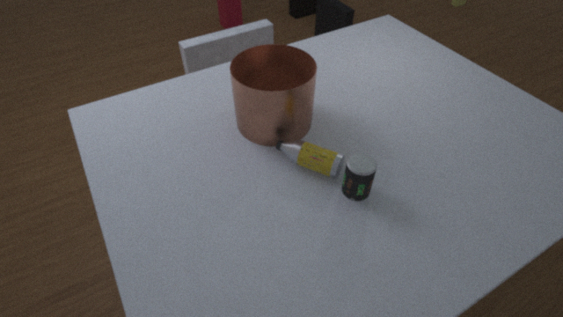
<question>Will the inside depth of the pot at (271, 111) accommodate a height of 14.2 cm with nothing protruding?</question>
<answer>yes</answer>
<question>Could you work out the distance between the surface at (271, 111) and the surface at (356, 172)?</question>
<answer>roughly 28.6 cm</answer>
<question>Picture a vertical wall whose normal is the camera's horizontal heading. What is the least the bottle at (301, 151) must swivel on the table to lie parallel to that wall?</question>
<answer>roughly 27 deg</answer>
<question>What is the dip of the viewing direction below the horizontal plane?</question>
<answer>roughly 46 deg</answer>
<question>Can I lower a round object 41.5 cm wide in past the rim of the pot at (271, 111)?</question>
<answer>no</answer>
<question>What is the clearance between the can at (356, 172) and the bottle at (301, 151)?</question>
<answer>roughly 2.3 cm</answer>
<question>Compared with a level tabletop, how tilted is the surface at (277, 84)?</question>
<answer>roughly 89 deg</answer>
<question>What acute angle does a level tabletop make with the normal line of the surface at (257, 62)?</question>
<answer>roughly 0 deg</answer>
